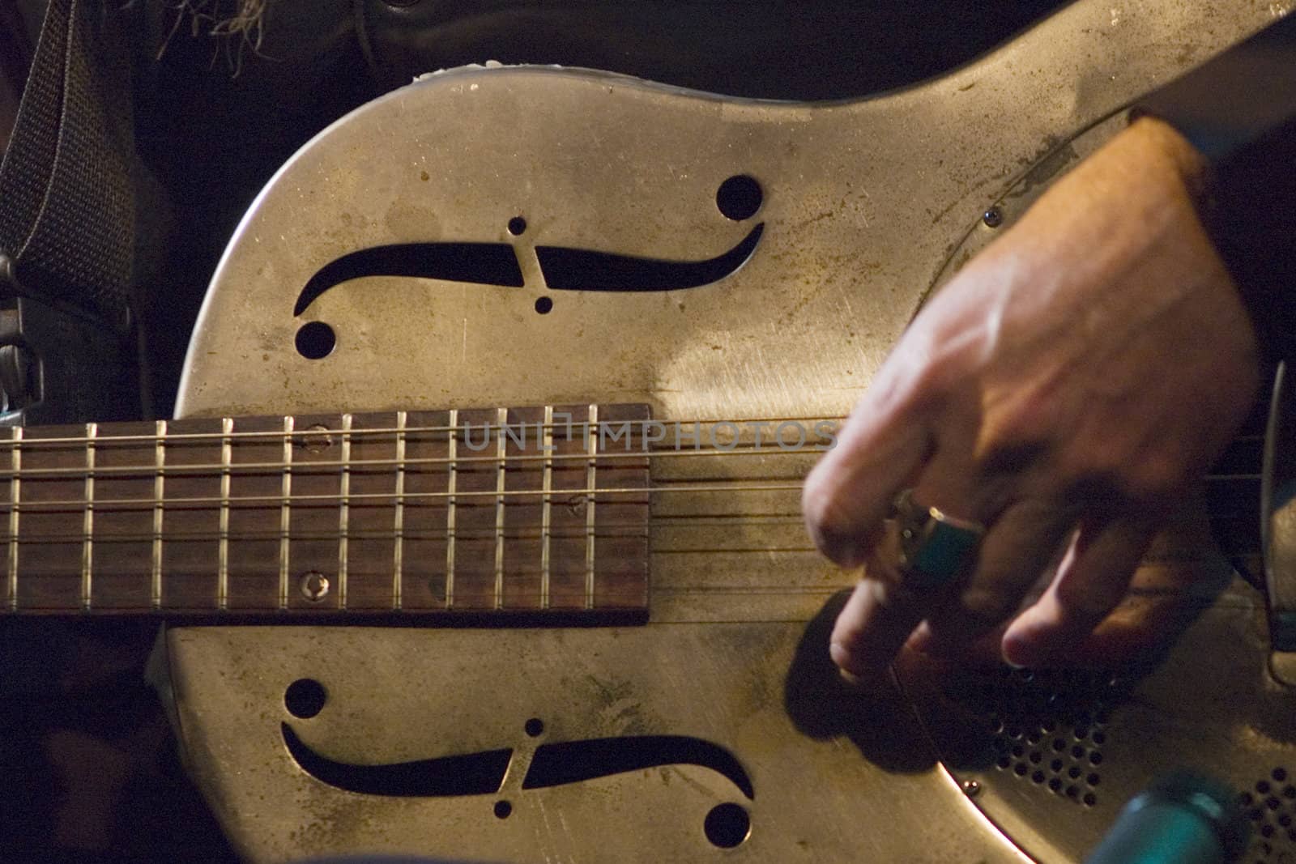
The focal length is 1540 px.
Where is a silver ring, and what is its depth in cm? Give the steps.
Position in the image: (932, 543)
Edges: (894, 501), (961, 572)
Size in pixels = √((961 − 894)² + (572 − 501)²) = 98 px
True size ≈ 2.2 cm
Depth = focal length × true size ÷ size in pixels = 1540 × 2.2 ÷ 98 = 34.6 cm
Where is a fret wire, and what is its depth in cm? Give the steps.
Position in the image: (546, 512)
Edges: (543, 608), (548, 406)
Size in pixels = √((548 − 543)² + (608 − 406)²) = 202 px
True size ≈ 5.9 cm
Depth = focal length × true size ÷ size in pixels = 1540 × 5.9 ÷ 202 = 45.0 cm
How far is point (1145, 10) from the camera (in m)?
0.450
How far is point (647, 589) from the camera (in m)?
0.439
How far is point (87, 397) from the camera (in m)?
0.520
